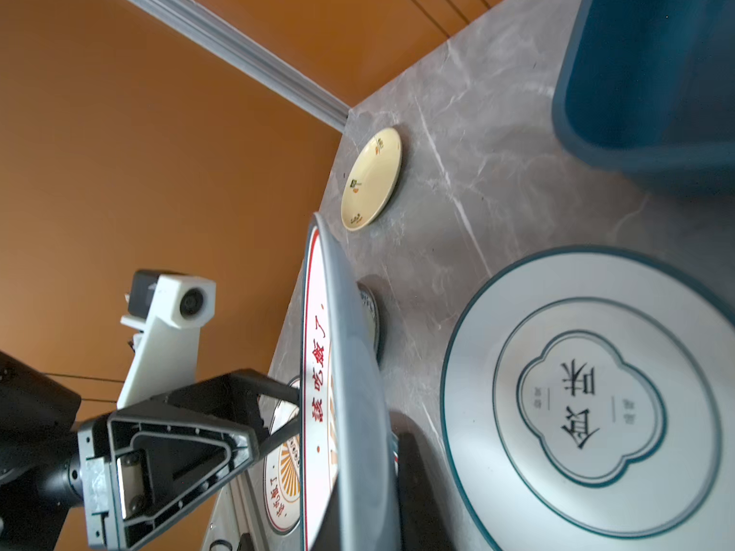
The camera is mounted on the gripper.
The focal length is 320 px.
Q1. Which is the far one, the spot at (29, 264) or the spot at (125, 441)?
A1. the spot at (29, 264)

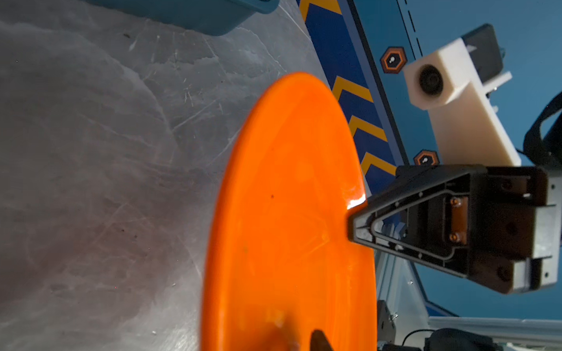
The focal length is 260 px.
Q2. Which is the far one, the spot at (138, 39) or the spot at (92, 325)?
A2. the spot at (138, 39)

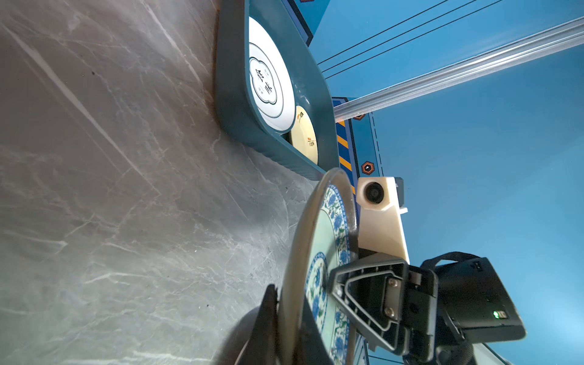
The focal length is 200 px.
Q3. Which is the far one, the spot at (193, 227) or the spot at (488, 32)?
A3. the spot at (488, 32)

